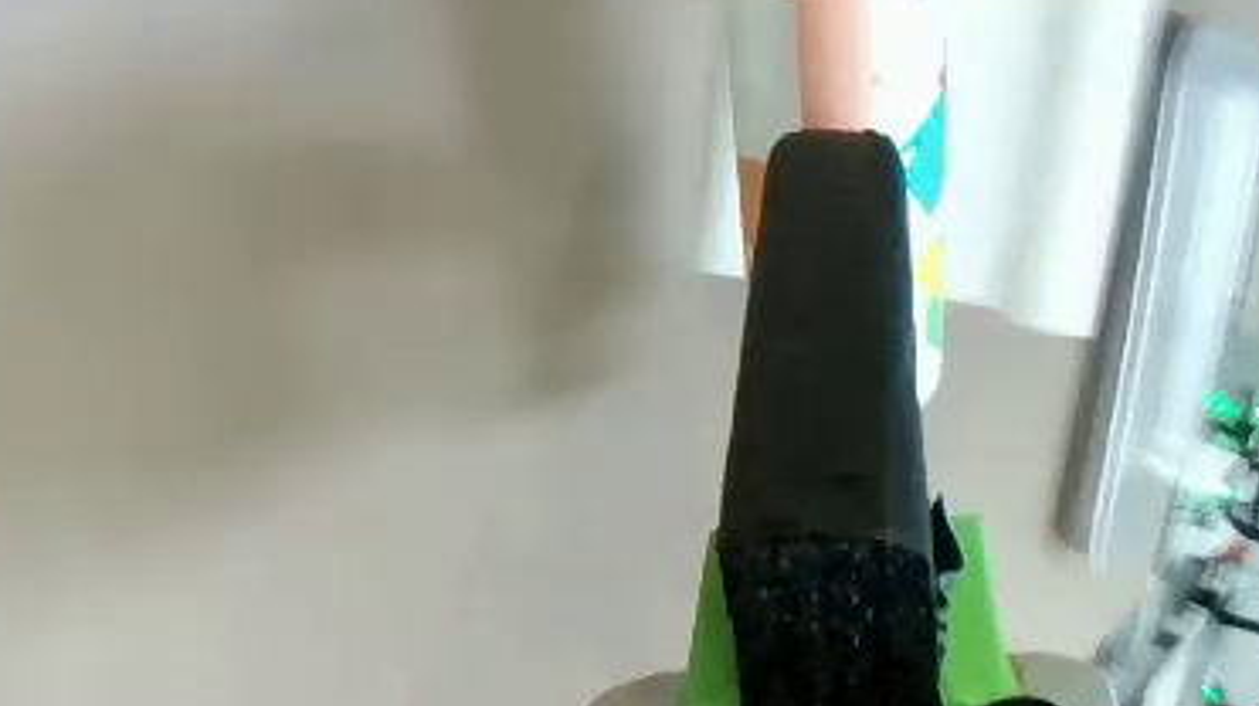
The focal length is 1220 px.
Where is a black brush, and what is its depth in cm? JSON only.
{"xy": [822, 541], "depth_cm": 10.5}
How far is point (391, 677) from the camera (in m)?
0.27
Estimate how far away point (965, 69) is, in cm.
33.7
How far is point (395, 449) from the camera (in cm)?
25.3
